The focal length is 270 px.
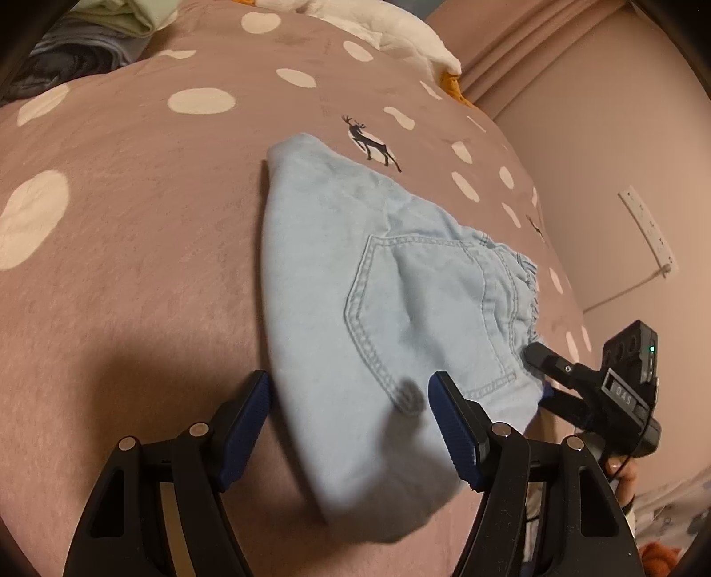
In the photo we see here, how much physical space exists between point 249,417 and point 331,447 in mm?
37

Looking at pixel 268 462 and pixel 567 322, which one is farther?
pixel 567 322

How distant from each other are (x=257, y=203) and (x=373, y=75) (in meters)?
0.443

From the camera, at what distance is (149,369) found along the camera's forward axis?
8.5cm

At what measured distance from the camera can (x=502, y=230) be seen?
0.410 m

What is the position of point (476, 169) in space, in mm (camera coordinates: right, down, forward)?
(269, -298, 515)

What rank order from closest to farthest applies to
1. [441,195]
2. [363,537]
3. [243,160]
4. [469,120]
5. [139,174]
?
[363,537] → [139,174] → [243,160] → [441,195] → [469,120]

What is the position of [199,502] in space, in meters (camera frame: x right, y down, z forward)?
(-0.036, 0.046, 0.043)

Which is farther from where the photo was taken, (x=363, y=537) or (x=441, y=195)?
(x=441, y=195)

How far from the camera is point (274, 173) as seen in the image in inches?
5.51

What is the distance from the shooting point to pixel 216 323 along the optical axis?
11.0 centimetres

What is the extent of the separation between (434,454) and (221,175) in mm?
205

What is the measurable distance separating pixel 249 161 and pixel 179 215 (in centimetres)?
7.5

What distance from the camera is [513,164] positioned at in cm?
66.4

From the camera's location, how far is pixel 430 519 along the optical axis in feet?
0.383

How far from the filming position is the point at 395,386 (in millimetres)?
124

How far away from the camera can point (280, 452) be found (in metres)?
0.100
